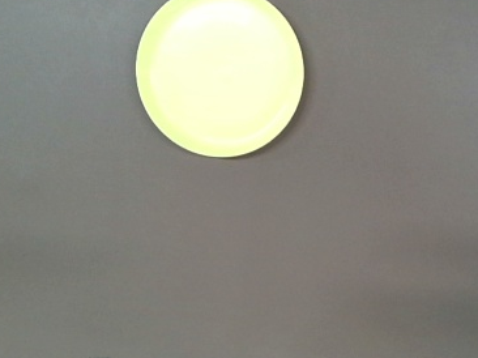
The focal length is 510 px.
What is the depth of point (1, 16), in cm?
57.2
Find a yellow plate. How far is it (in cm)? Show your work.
Position in the image: (220, 55)
Edges: (159, 10), (280, 131)
Size in pixels = √((280 − 159)² + (131 − 10)²) = 171 px
Real size ≈ 18.7 cm
Depth = focal length × real size / size in pixels = 510 × 18.7 / 171 = 55.8 cm
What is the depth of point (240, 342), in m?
0.629
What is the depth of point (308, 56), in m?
0.567
